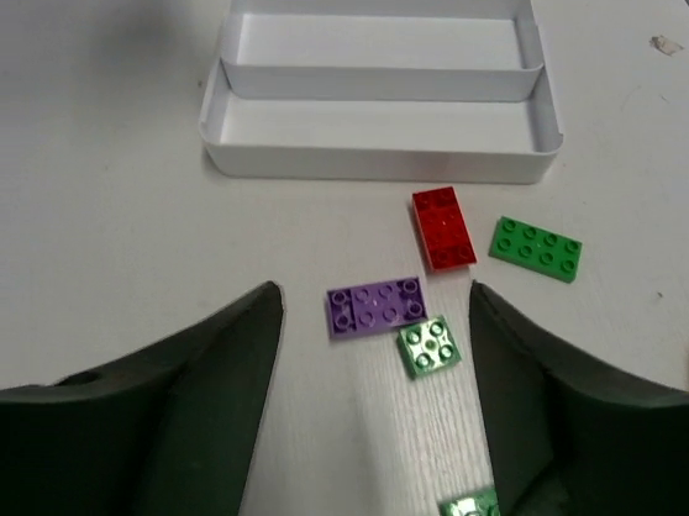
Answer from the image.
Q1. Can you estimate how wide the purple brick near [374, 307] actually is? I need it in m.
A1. 0.032 metres

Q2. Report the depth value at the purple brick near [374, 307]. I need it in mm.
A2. 321 millimetres

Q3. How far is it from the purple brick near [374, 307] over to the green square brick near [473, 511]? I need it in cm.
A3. 13.5 centimetres

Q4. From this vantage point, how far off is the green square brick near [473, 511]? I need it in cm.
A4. 28.1 centimetres

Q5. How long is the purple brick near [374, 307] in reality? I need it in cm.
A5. 6.4 centimetres

